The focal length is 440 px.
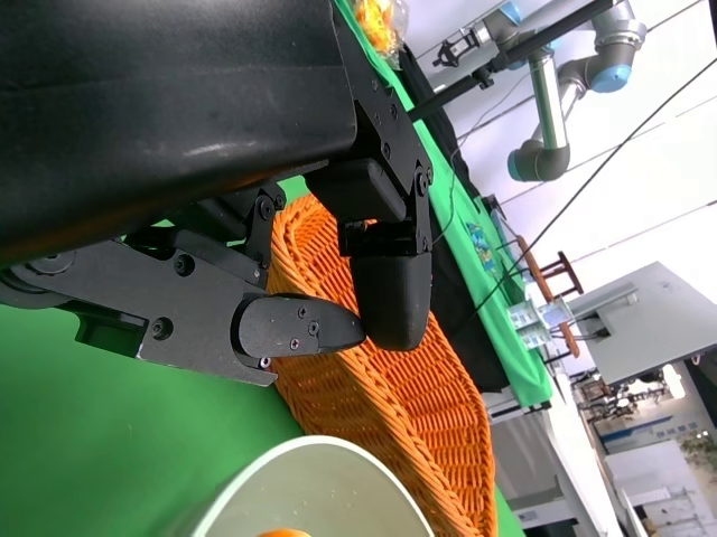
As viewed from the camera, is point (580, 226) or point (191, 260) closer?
point (191, 260)

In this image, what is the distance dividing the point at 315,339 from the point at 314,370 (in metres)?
0.179

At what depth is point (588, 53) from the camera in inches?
56.14

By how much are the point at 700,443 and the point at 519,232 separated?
5664 millimetres

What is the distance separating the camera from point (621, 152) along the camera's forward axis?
1619mm

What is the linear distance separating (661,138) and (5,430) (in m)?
1.934

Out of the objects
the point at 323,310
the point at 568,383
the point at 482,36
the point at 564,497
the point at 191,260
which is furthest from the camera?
the point at 568,383

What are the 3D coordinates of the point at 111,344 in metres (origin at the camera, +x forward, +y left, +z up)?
(0.083, 0.049, -0.014)

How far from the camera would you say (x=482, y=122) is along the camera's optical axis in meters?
1.704

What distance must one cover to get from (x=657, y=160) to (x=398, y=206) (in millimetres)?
1860

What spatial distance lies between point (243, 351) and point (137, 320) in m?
0.026

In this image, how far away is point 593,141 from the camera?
163.5 cm

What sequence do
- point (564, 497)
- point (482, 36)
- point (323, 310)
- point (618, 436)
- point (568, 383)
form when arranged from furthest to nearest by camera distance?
point (618, 436), point (568, 383), point (482, 36), point (564, 497), point (323, 310)

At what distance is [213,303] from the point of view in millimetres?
92

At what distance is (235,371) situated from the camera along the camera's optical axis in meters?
0.099

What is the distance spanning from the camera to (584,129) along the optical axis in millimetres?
1626

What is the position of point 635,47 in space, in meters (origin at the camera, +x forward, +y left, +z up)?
(1.338, -0.832, 0.685)

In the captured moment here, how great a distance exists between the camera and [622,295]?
1.314 metres

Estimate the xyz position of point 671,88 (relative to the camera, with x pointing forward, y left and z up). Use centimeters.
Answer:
(152.3, -107.3, 63.4)

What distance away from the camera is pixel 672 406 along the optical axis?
557.0 cm

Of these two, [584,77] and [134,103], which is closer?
[134,103]

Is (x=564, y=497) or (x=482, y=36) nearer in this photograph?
(x=564, y=497)

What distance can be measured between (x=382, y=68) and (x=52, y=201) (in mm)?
912
